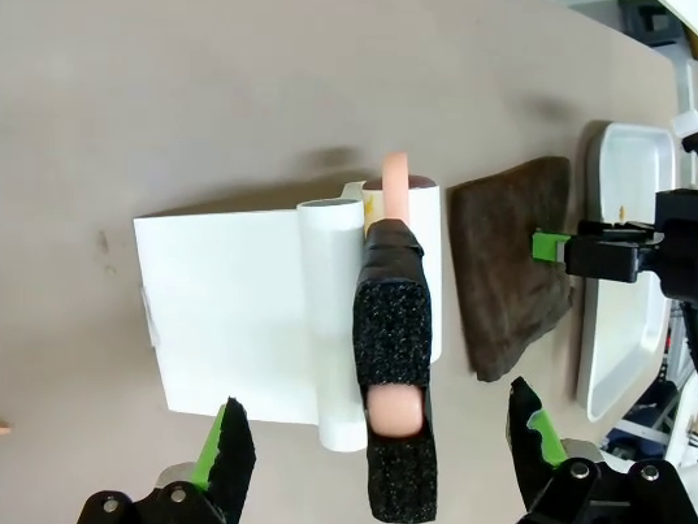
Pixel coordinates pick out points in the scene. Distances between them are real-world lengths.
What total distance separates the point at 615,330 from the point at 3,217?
0.669m

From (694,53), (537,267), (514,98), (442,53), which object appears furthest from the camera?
(694,53)

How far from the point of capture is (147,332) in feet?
0.726

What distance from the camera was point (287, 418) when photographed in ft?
0.703

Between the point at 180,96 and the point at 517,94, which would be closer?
the point at 180,96

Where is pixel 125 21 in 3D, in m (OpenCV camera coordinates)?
(-0.107, -0.115, 0.188)

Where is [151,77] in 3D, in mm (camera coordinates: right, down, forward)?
(-95, -89, 202)

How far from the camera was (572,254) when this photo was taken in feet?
1.138

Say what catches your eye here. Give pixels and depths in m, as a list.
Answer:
- black sandal (395,321): 0.118 m

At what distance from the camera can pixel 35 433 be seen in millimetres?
190

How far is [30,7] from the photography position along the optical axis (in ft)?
0.521

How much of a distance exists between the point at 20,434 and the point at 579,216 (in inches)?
20.06

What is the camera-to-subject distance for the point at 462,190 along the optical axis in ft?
1.094

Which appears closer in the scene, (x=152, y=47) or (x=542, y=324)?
(x=152, y=47)

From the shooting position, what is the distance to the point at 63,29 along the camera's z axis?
171 mm

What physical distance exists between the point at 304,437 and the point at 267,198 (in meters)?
0.154

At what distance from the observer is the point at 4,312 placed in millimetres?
177

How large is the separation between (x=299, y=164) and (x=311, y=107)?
0.034 metres
